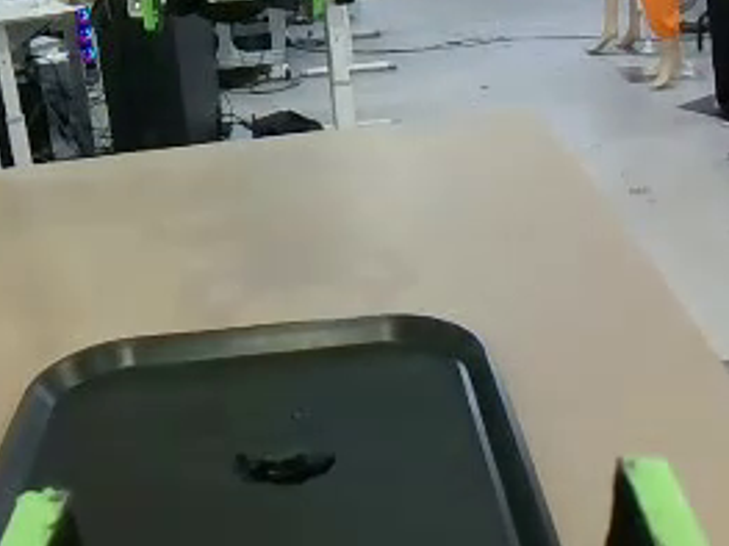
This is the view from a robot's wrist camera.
> Where along the depth axis is the tray at <134, 514>, counting from the camera, in mm? Tell me briefly.
The depth of the tray at <134, 514> is 450 millimetres.
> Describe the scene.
A dark tray with a small, irregular black item on it sits on a light brown tabletop. Green-tipped gripper fingers show at the bottom edges. Behind the table is a pale floor with cables, white desk legs and dark equipment.
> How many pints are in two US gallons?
16 pints
> What's the depth to the point at <350, 231>, in mm? Answer in a sentence.
The camera's distance to the point at <350, 231> comes out to 730 millimetres.
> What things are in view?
Tabletop, tray, dark lump, green-tipped gripper, cables, desk legs
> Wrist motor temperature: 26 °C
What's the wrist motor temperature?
The wrist motor is at 26 °C.
> In this picture, how far from the camera is the point at <12, 73>, in mm? Answer in a sentence.
The distance from the camera to the point at <12, 73> is 3101 millimetres.
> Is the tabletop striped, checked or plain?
Plain
